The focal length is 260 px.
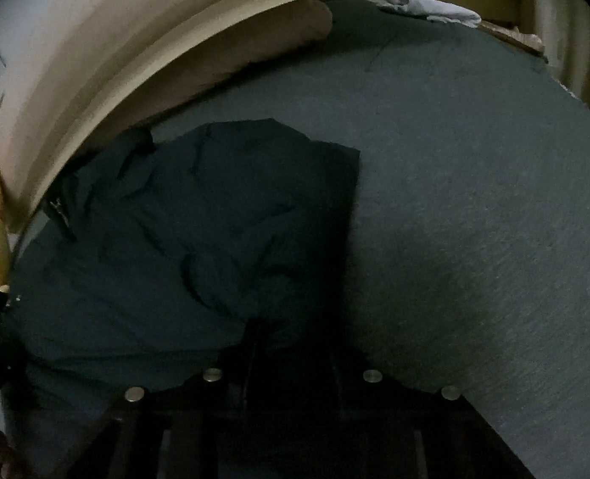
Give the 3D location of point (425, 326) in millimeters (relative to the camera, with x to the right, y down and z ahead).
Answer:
(68, 44, 117)

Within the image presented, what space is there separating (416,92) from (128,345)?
0.336m

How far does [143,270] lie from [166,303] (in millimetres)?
33

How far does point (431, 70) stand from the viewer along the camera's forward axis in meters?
0.249

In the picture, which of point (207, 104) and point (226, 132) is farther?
point (207, 104)

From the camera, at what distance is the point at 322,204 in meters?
0.157

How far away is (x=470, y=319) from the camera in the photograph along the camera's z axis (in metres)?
0.111

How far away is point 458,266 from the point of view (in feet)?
0.418

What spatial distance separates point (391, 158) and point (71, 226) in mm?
325

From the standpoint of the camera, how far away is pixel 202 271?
0.471 ft

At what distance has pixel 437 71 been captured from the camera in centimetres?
24.7

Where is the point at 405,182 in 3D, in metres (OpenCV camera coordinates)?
(0.076, -0.040, 0.166)

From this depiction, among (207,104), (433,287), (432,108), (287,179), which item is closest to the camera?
(433,287)

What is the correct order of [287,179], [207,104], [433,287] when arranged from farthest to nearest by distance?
[207,104]
[287,179]
[433,287]

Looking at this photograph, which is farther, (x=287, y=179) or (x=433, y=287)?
(x=287, y=179)

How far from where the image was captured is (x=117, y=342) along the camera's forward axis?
0.421 feet

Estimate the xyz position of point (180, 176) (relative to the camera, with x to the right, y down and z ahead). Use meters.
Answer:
(-0.088, -0.050, 0.185)

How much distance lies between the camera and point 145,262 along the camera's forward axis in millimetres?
153

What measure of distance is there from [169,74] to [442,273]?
0.404 meters

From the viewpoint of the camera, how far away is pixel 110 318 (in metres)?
0.138

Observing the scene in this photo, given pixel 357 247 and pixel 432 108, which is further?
pixel 432 108

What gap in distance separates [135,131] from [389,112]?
0.288 meters

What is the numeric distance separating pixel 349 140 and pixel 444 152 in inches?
3.09
